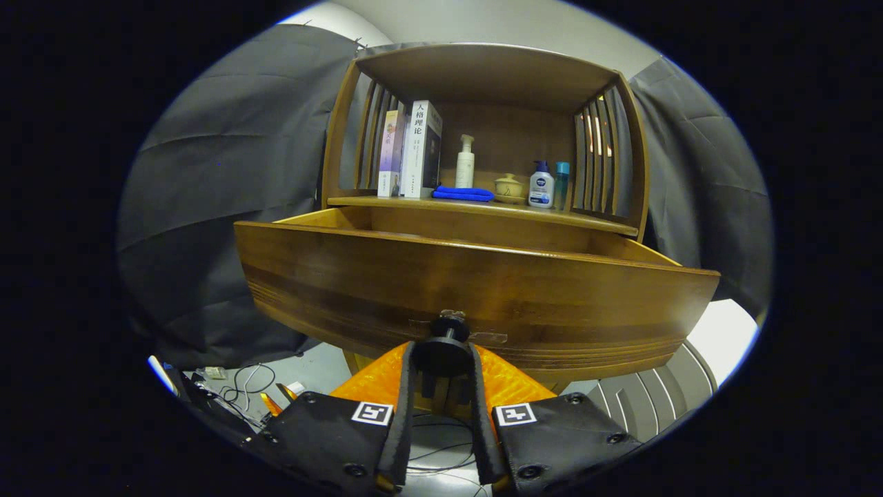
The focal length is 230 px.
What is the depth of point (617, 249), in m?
0.286
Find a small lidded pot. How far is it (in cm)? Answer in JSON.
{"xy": [508, 186], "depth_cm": 50.1}
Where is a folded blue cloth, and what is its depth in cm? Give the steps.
Location: (463, 194)
Edges: (432, 192), (494, 196)
Size in pixels = sqrt((494 - 432)**2 + (196 - 192)**2) = 62 px
Real size ~ 13.8 cm
Distance = focal length * real size / size in pixels = 230 * 13.8 / 62 = 51.2 cm
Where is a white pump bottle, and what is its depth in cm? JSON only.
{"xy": [465, 162], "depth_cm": 51.6}
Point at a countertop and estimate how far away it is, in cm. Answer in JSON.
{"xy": [593, 219], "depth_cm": 29.4}
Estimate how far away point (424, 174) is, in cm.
45.8
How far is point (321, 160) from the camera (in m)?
0.776
